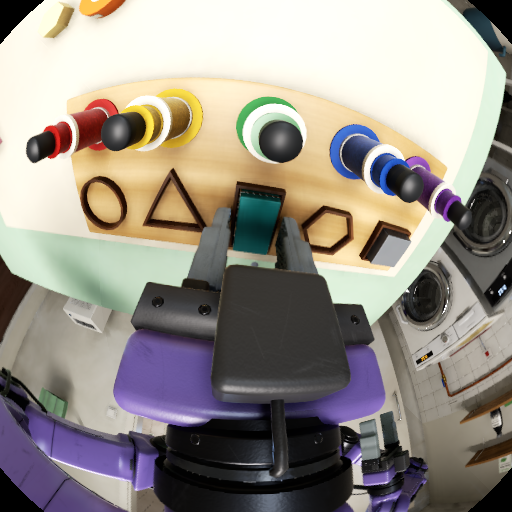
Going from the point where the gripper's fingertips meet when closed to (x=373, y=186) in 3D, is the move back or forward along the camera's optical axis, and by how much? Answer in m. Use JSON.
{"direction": "back", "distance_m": 0.053}

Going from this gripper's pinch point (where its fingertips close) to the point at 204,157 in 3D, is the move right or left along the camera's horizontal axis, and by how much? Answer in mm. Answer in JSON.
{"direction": "left", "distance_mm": 37}

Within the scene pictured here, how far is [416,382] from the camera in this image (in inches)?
48.18

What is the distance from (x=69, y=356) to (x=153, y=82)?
6.283ft

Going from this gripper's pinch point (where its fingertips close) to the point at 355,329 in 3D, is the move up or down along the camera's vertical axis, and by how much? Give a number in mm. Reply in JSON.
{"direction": "down", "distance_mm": 53}

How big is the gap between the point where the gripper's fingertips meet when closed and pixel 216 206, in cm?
3.7

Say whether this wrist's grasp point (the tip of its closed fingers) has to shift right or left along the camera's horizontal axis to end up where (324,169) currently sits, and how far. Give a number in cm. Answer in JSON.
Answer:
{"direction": "right", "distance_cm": 5.5}

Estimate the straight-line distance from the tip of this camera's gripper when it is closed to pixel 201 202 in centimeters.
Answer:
5.0

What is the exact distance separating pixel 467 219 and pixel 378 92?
0.122 meters

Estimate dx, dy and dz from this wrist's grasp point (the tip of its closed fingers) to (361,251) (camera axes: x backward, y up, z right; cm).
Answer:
(-3.9, -1.8, 11.5)

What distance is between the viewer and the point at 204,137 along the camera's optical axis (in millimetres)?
123

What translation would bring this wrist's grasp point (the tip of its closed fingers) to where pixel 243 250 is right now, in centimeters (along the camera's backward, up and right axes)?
(-1.4, -1.8, -0.9)

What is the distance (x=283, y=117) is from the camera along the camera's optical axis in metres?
0.072

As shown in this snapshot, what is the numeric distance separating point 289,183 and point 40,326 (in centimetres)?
232.1

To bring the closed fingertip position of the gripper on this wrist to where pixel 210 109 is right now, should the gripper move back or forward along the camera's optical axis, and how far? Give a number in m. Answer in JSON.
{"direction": "back", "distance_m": 0.047}

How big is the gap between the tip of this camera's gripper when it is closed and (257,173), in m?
0.042

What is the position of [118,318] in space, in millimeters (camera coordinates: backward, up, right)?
(-1364, -531, -1167)

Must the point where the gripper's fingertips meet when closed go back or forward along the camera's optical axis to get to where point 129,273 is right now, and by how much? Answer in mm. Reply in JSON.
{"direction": "forward", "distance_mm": 108}

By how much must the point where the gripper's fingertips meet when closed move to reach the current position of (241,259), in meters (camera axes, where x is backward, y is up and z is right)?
(-0.089, -0.027, -0.017)

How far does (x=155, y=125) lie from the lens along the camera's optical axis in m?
0.074
